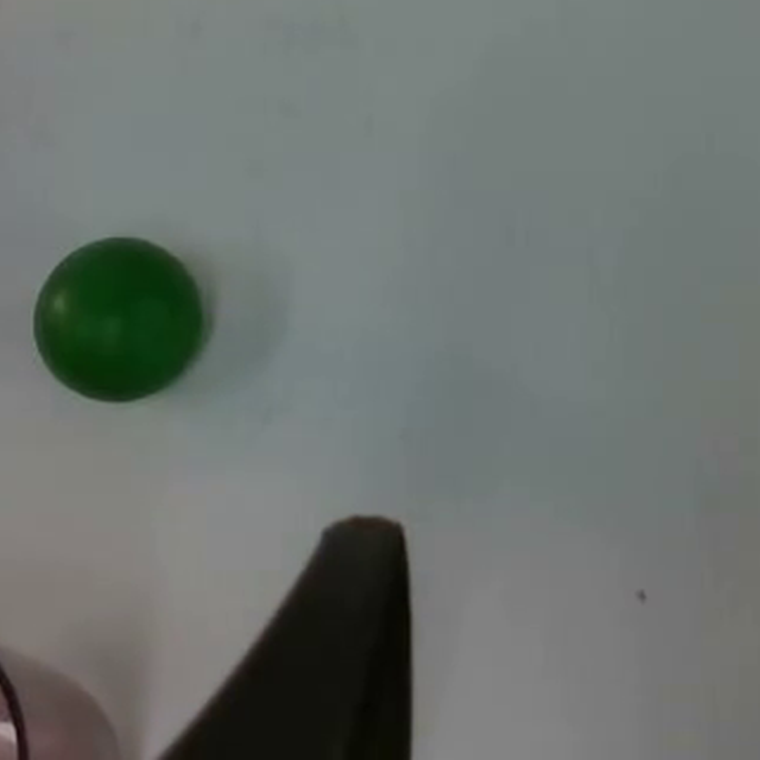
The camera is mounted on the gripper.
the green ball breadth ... 4.3 cm
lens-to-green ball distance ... 38.3 cm
